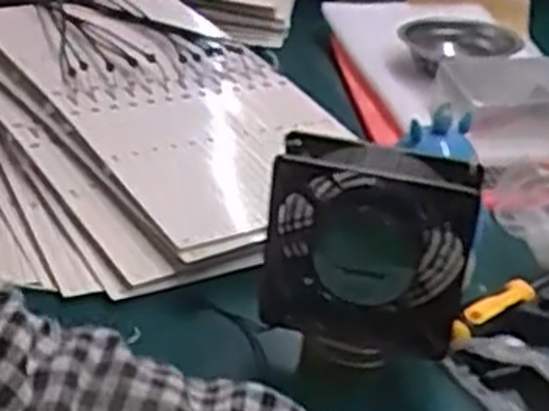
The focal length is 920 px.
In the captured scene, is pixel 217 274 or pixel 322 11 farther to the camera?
pixel 322 11

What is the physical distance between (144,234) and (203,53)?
240 millimetres

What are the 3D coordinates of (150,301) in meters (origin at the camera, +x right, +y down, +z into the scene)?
(-0.088, 0.068, 0.655)

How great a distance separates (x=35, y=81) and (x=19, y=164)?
103 millimetres

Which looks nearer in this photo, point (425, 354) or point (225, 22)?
point (425, 354)

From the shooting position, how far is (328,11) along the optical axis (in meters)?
1.057

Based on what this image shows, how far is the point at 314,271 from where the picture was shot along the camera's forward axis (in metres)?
0.554

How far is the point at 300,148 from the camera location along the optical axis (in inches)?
21.18

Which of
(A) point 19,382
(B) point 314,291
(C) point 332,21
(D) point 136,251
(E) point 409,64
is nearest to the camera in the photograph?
(A) point 19,382

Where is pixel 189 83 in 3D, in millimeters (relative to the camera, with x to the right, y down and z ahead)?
(-77, -110, 831)

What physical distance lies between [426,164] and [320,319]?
0.388 feet

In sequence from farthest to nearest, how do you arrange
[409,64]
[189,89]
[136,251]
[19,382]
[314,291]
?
[409,64]
[189,89]
[136,251]
[314,291]
[19,382]

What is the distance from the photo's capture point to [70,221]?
699mm

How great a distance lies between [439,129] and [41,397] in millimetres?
364

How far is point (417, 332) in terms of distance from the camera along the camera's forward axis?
573 millimetres

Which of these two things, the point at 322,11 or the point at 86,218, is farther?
the point at 322,11

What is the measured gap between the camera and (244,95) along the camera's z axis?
842 mm

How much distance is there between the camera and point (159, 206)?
772 millimetres

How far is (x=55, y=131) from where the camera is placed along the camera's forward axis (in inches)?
29.90

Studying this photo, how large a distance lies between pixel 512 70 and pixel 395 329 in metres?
0.387

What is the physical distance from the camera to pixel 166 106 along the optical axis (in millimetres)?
814

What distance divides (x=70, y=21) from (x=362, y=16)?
34.8 cm

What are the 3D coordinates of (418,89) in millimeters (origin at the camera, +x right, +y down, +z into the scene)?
(144, -116, 922)
